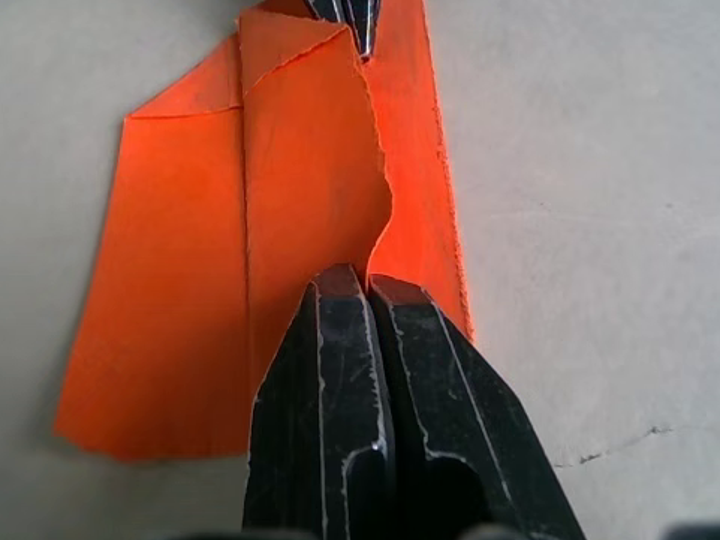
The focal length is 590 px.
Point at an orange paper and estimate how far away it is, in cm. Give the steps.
Position in the image: (288, 162)
Endpoints: (109, 208), (446, 159)
Span in the image = sqrt((446 - 109)**2 + (208 - 159)**2) = 341 px
Real span ~ 7.2 cm
Distance from the camera = focal length * real span / span in the image = 590 * 7.2 / 341 = 12.5 cm
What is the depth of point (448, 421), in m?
0.06
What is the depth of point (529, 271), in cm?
10.1
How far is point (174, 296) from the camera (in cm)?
11.3
